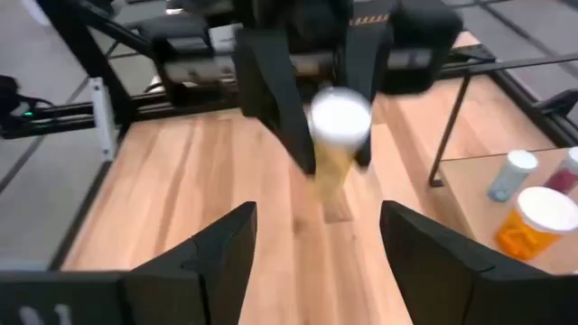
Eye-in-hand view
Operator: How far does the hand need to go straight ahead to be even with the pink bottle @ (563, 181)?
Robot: 18.9cm
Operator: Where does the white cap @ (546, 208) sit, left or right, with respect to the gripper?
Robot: right
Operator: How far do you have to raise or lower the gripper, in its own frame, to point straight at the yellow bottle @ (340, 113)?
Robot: 3.1cm up
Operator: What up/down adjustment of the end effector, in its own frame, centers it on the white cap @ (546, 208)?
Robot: 6.8cm down
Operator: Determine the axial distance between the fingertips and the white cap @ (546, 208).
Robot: 12.7cm
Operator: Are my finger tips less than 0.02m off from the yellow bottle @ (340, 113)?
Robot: no
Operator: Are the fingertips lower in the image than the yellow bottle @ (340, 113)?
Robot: yes
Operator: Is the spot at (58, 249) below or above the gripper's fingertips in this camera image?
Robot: below
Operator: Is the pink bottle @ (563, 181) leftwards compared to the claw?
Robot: no
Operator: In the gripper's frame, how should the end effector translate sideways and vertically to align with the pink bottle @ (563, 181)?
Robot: 28.0cm right, 7.1cm down
